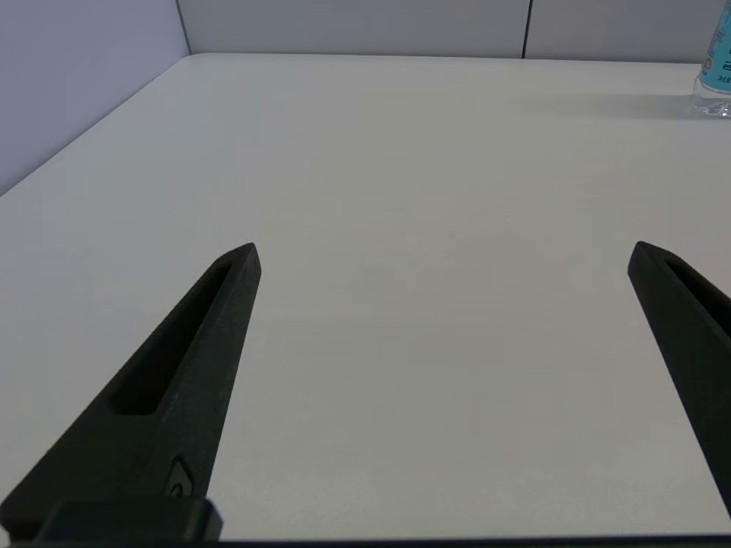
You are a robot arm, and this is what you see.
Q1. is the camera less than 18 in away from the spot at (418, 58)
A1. No

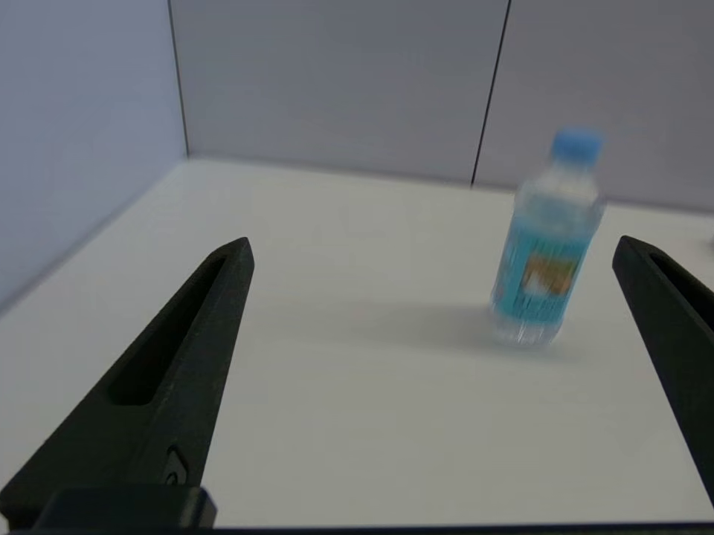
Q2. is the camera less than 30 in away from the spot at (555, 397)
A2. Yes

